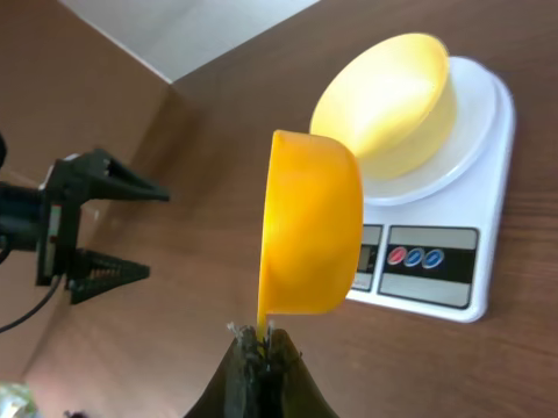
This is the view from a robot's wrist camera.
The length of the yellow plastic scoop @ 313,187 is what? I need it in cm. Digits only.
5.4
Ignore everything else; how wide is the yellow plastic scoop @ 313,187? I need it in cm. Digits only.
2.9
